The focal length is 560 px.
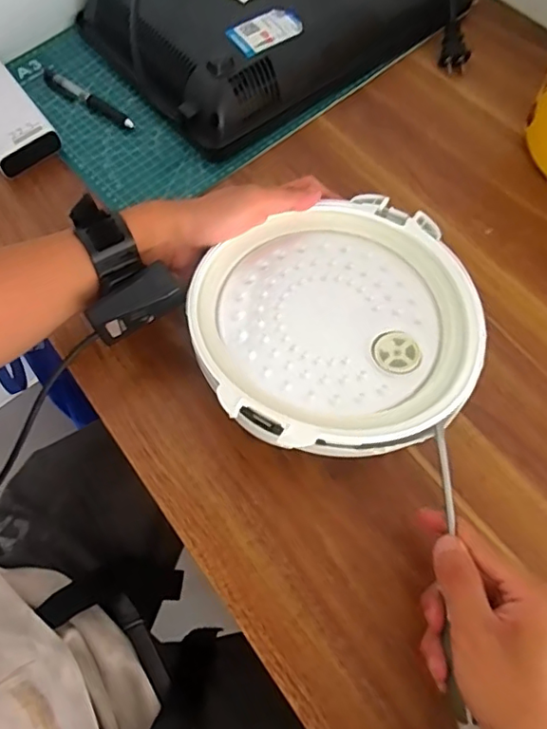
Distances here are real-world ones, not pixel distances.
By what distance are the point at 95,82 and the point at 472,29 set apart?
1.313 ft

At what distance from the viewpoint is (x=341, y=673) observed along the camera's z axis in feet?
1.178

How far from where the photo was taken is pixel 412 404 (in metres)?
0.381

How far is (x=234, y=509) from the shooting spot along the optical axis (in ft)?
1.313

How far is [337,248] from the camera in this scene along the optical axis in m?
0.446

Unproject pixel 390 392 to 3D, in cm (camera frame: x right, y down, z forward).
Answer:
(7.6, 1.9, 38.9)

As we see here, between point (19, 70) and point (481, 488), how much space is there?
0.629 metres

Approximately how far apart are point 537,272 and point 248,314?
259mm

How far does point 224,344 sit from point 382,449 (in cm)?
12.7

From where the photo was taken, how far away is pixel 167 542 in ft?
2.065

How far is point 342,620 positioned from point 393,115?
0.466 metres

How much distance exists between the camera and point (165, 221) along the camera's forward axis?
41.2cm

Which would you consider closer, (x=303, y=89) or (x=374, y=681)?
(x=374, y=681)

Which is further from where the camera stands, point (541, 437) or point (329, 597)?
point (541, 437)

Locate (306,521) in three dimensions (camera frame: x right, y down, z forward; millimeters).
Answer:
(20, 112, 397)

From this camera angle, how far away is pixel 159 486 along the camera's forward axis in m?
0.404

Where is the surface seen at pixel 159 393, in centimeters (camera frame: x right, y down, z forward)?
(-9.4, 2.3, 43.6)

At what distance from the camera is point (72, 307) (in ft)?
1.309

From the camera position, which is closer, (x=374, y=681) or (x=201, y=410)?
(x=374, y=681)

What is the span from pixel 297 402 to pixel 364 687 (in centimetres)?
18.3

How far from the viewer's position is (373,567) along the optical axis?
386mm

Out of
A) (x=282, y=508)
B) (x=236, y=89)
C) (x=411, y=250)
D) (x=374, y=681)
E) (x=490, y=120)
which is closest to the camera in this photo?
(x=374, y=681)

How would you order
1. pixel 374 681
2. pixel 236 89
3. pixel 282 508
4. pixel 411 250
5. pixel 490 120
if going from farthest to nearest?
1. pixel 490 120
2. pixel 236 89
3. pixel 411 250
4. pixel 282 508
5. pixel 374 681
